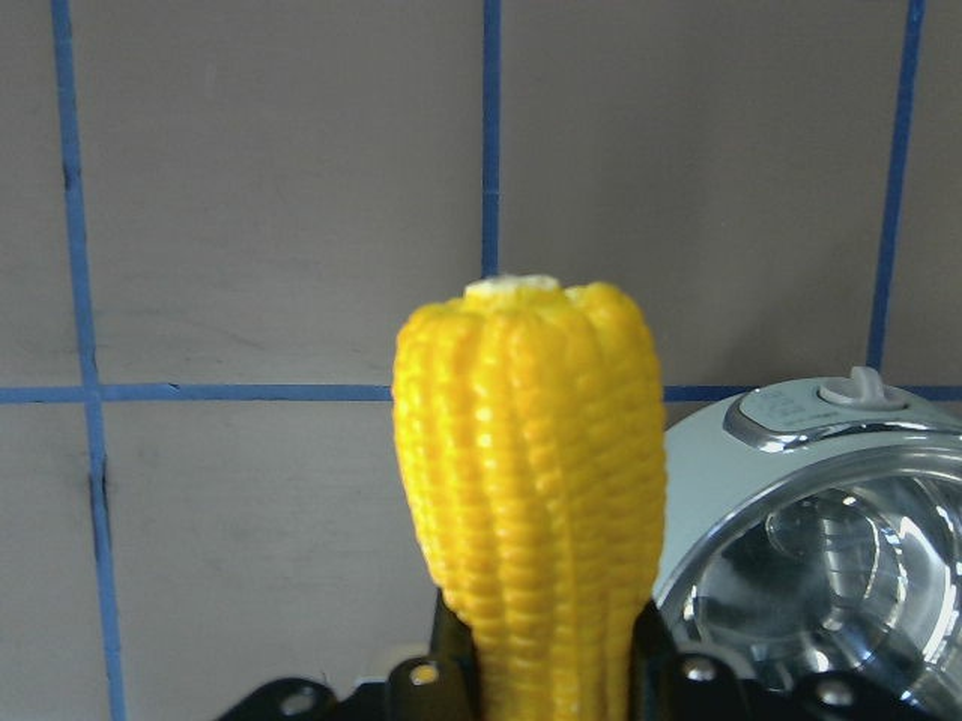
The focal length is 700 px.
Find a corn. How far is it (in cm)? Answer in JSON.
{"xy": [529, 412], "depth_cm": 11.2}
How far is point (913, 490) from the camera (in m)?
0.384
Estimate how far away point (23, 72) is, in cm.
38.9
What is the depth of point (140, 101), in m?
0.393
